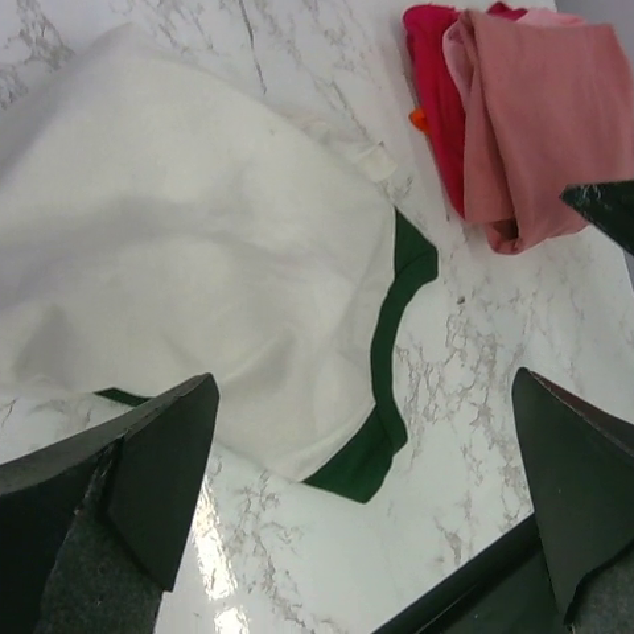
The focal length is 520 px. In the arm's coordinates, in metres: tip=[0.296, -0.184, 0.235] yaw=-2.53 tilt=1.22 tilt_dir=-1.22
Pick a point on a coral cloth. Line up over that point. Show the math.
Coral cloth: pixel (550, 105)
Spot straight below the gripper: (159, 422)
Gap right in the image ≈ 0.303 m
Gap up in the image ≈ 0.301 m
Image right, in the arm's axes = (cos(yaw), sin(yaw)) = (cos(-2.53), sin(-2.53)) = (-0.819, -0.574)
Image up, in the arm's axes = (-sin(yaw), cos(yaw)) = (0.574, -0.819)
Move = gap right * image right + gap up * image up = 0.303 * (-0.819, -0.574) + 0.301 * (0.574, -0.819) = (-0.075, -0.420) m
Target = tip + move = (0.296, -0.184) + (-0.075, -0.420) = (0.221, -0.604) m
Distance to move = sqrt((-0.075)^2 + (-0.420)^2) = 0.427 m
Already lined up (within 0.02 m)? 0.427 >= 0.02, so no
